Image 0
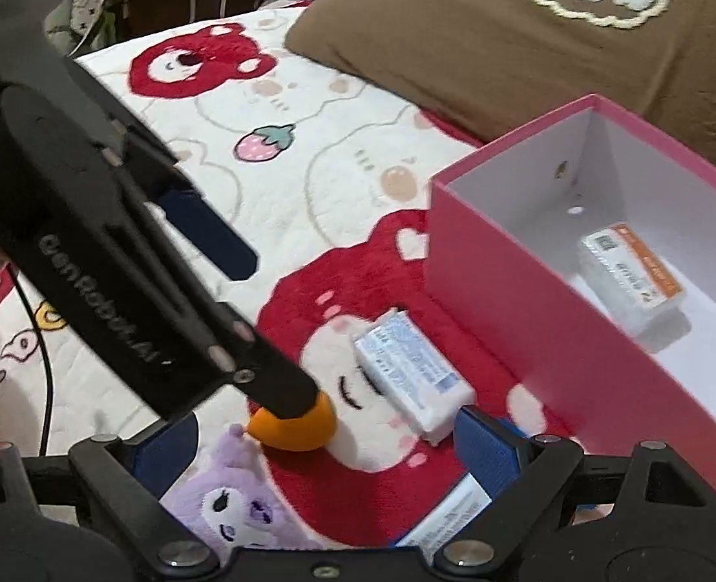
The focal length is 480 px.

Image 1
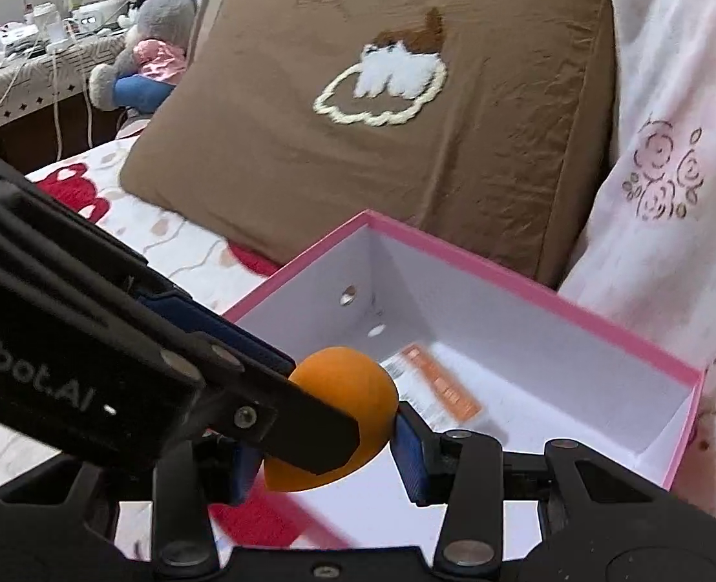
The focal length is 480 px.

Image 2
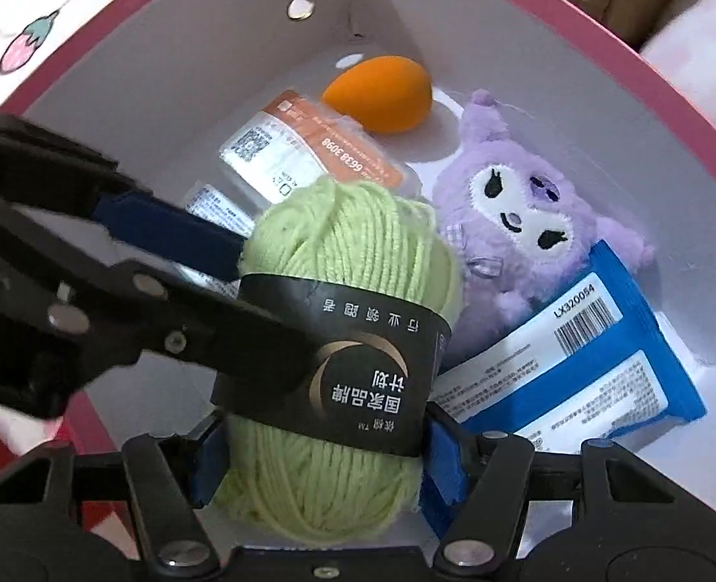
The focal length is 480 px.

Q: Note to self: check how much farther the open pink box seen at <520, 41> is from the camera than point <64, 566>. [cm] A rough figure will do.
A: About 12 centimetres
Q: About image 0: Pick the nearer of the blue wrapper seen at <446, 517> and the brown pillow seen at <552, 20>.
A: The blue wrapper
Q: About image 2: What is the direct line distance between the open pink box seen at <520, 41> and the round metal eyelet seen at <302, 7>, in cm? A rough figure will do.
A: About 13 centimetres
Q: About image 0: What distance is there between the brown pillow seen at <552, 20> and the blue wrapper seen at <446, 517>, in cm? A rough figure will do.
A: About 44 centimetres
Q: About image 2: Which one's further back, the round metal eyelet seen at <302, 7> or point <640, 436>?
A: The round metal eyelet seen at <302, 7>
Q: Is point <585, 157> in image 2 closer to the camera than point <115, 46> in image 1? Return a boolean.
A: True
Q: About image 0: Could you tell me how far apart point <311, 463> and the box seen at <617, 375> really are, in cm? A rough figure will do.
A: About 18 centimetres
